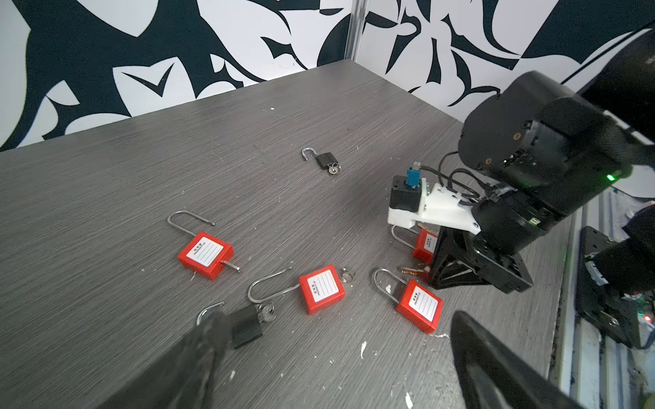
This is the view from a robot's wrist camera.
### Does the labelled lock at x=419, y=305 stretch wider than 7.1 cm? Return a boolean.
False

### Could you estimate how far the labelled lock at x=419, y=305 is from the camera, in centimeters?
27.5 cm.

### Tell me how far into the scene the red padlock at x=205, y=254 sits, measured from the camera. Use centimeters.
26.9 cm.

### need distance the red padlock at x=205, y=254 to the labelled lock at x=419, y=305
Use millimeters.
261 mm.

